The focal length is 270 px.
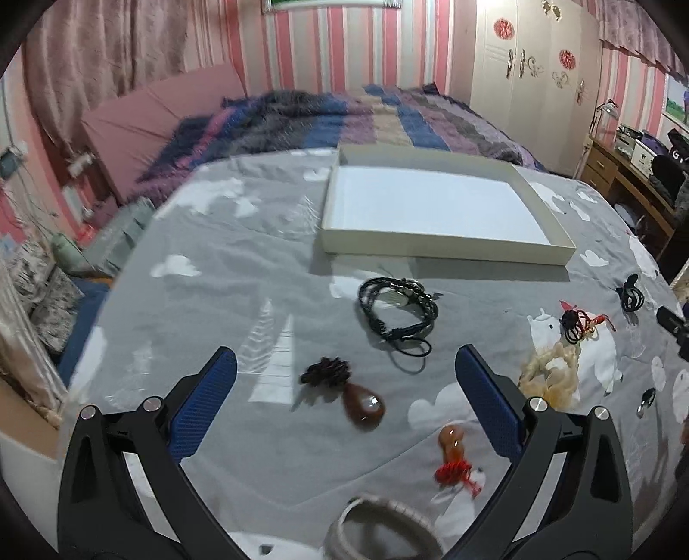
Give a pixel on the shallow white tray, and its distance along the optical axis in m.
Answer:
[434, 251], 0.280 m

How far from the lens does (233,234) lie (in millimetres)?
319

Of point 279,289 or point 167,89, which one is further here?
point 167,89

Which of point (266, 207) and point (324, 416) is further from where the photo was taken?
point (266, 207)

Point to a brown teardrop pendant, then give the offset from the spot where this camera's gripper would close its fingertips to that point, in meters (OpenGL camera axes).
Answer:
[363, 406], offset (0.015, -0.064, -0.053)

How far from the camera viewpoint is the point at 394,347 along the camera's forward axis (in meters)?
0.218

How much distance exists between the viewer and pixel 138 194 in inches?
39.49

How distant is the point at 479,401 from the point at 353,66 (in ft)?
9.662

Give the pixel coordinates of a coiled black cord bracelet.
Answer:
(398, 313)

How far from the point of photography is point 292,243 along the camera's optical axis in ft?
1.000

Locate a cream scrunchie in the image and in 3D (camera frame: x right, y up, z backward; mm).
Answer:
(549, 378), at (171, -86, -160)

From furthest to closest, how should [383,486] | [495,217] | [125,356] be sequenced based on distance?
[495,217] > [125,356] > [383,486]

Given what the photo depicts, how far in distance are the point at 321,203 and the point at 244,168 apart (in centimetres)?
20.6

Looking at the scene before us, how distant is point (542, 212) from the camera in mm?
334

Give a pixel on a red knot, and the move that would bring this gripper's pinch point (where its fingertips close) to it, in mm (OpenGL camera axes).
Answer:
[452, 473], offset (79, -110, -11)

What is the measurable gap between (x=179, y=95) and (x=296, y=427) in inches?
84.38

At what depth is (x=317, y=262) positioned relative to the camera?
0.930 feet

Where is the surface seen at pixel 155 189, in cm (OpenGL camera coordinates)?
(-91.2, 41.3, -99.8)

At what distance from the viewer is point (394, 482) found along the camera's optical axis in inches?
5.65

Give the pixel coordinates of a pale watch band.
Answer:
(379, 531)

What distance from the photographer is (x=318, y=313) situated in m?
0.241

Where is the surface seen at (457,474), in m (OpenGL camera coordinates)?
(0.082, -0.145, -0.140)

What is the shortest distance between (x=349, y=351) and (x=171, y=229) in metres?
0.313
